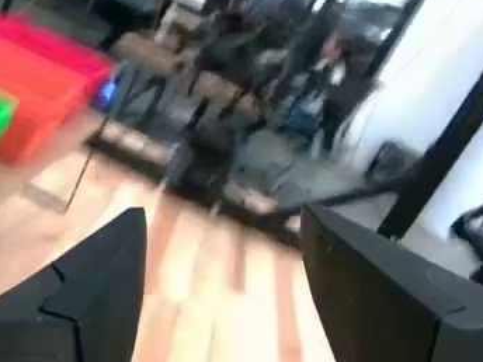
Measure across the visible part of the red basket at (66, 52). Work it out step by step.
Real span ~ 15.0 cm
Edges: (2, 17), (104, 80)
Span in the image = sqrt((104 - 2)**2 + (80 - 17)**2) = 120 px
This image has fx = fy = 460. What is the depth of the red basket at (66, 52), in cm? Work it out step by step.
Distance = focal length * real span / span in the image = 460 * 15.0 / 120 = 57.5 cm
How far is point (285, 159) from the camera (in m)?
3.403
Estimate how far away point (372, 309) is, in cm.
7.2
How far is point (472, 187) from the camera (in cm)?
409.4
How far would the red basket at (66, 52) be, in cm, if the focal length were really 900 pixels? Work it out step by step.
Distance = focal length * real span / span in the image = 900 * 15.0 / 120 = 112.5 cm
